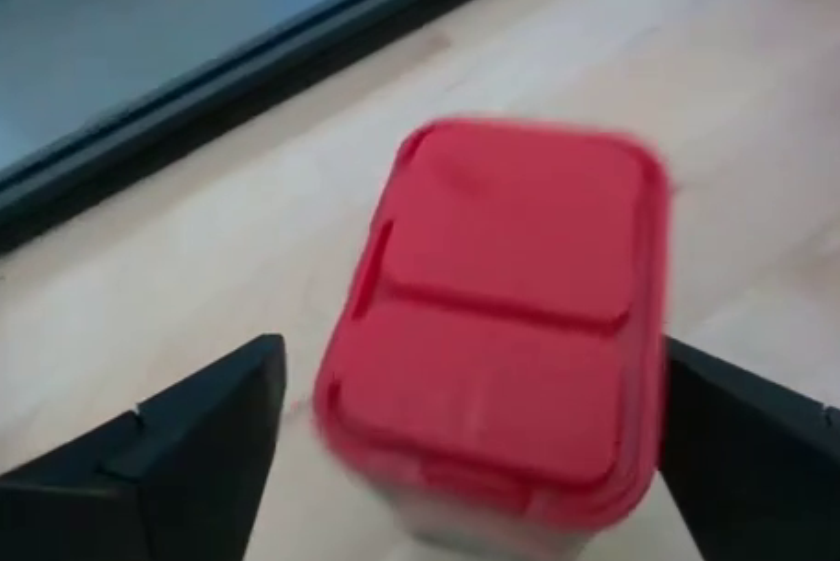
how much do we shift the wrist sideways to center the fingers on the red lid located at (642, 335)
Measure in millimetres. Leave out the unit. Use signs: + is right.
25

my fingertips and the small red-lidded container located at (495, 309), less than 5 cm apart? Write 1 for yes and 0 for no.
1

